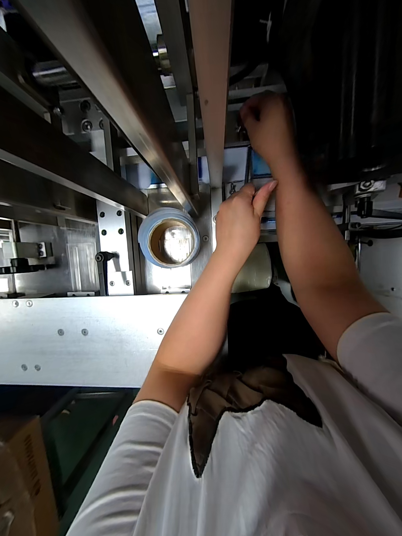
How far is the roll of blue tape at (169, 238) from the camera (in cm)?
34.7
